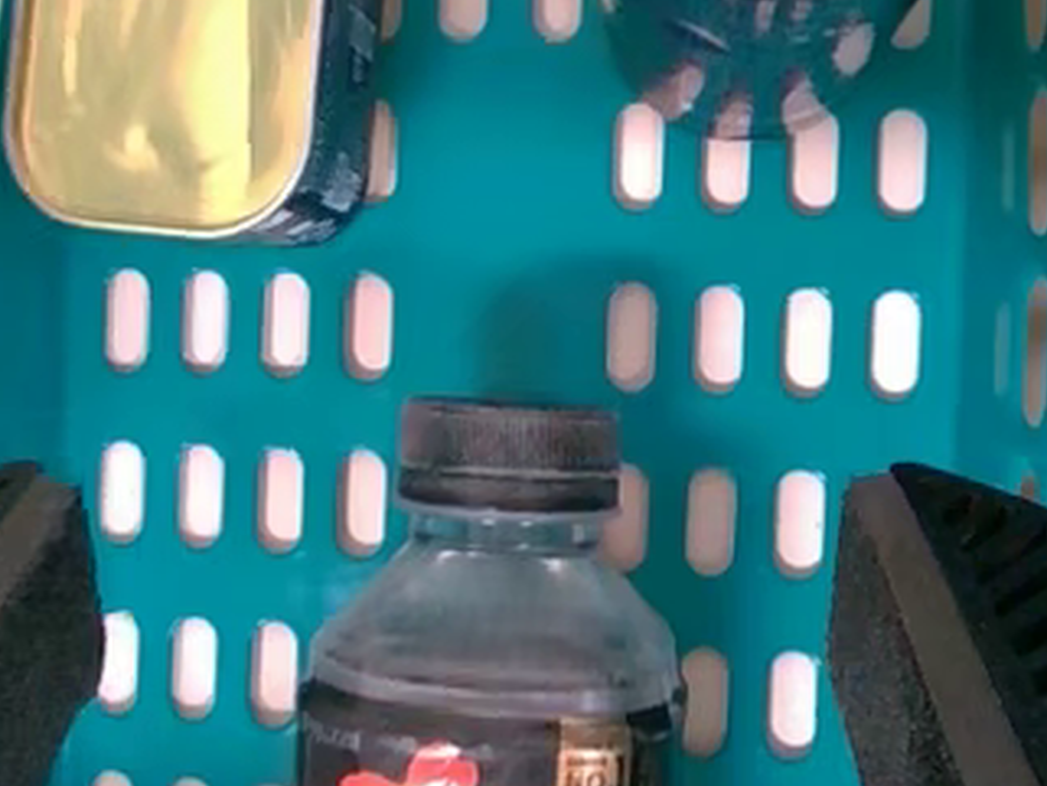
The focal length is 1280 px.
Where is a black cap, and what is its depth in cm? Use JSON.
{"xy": [468, 451], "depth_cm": 21.3}
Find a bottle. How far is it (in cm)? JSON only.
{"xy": [490, 706], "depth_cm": 20.1}
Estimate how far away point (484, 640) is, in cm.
20.6
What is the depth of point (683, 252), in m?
0.266
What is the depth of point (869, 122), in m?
0.263
